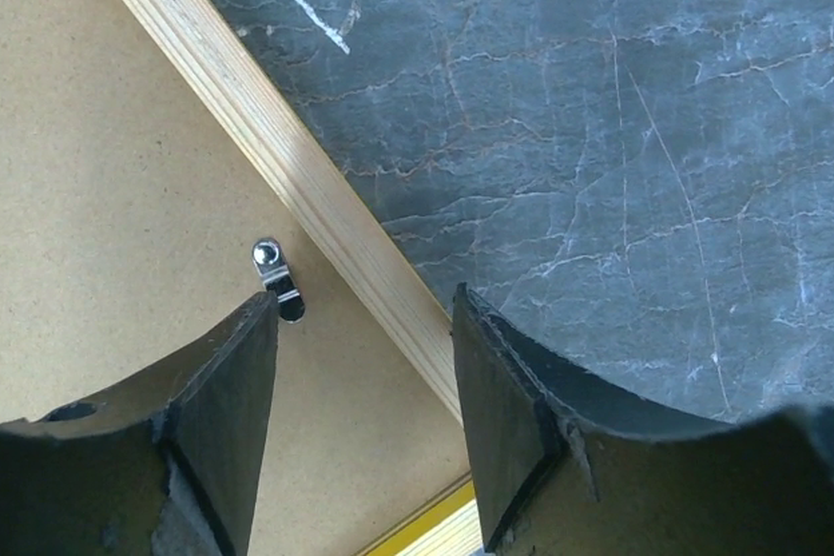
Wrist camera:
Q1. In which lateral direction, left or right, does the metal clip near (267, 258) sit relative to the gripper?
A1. left

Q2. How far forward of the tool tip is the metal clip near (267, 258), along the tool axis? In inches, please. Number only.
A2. 0.5

